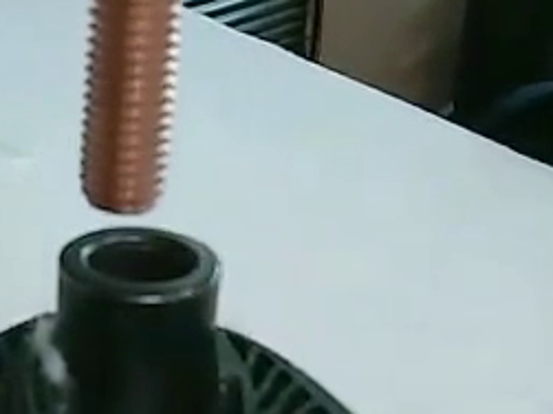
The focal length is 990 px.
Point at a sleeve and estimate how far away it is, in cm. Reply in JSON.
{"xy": [135, 401], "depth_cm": 12.1}
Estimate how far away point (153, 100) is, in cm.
10.0
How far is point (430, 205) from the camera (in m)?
0.42
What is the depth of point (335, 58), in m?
1.20
